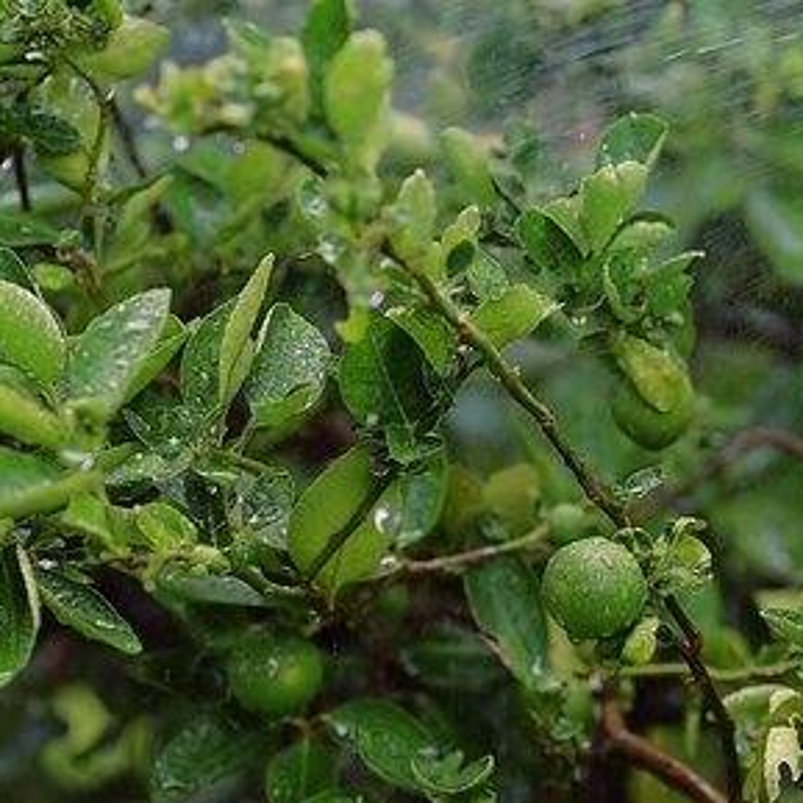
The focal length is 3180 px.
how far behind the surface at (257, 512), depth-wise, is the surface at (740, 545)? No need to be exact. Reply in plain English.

About 31cm further away.

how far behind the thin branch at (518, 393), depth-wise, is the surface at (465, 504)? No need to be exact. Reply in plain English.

About 18cm further away.

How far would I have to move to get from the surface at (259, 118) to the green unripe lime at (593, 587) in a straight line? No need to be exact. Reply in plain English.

Somewhere around 20cm.

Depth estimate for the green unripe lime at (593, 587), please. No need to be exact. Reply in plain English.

The depth is 96cm.

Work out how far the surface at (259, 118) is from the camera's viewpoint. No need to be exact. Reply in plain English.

Roughly 84cm from the viewpoint.

